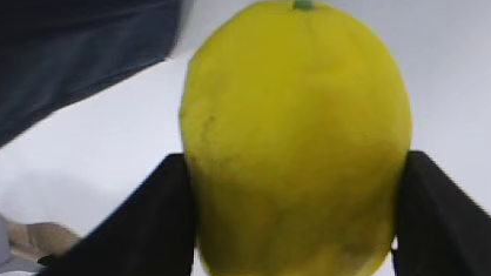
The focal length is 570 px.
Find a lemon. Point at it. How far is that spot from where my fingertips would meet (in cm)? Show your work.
Where the fingertips would meet: at (293, 192), depth ≈ 12.1 cm
Lemon: at (297, 110), depth ≈ 10.3 cm
Forward = object depth - fingertip depth = 10.3 - 12.1 = -1.8 cm
Right of the fingertips ≈ 0.1 cm
Down from the fingertips ≈ -1.8 cm
Total distance = sqrt(forward^2 + right^2 + down^2) = sqrt((-1.8)^2 + 0.1^2 + (-1.8)^2) = 2.5 cm
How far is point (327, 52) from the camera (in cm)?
10.8
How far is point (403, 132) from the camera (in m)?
0.112
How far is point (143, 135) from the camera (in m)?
0.310
